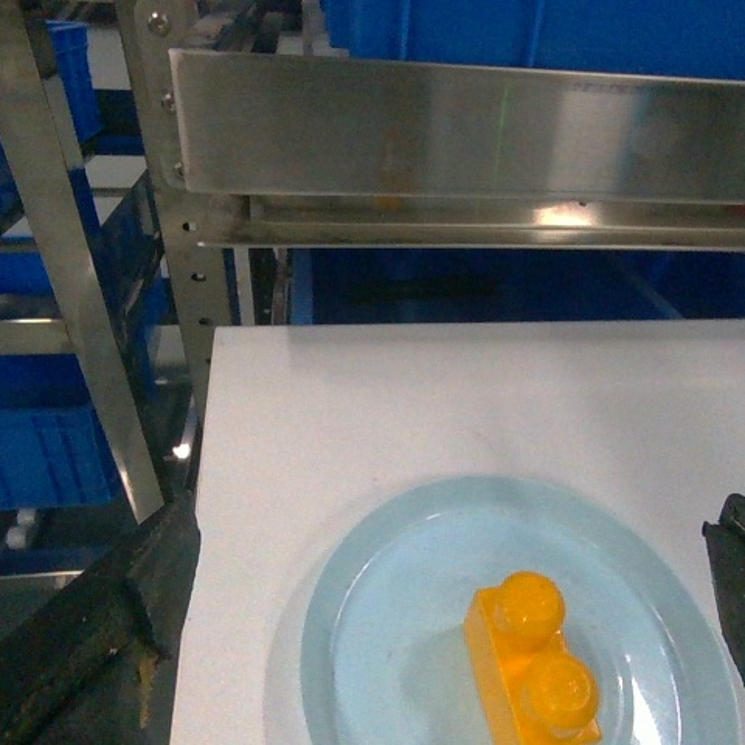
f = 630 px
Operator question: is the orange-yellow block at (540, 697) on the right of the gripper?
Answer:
yes
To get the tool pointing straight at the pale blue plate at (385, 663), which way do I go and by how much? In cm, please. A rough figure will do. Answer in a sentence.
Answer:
Shift 1 centimetre left and 17 centimetres down.
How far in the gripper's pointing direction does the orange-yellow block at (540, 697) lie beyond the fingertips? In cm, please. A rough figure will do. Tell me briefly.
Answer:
About 6 centimetres, forward only.
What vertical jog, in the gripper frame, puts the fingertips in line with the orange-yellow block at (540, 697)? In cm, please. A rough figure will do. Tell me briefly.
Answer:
13 centimetres down relative to the gripper axis.
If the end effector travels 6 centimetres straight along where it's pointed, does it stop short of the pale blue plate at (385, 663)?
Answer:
yes
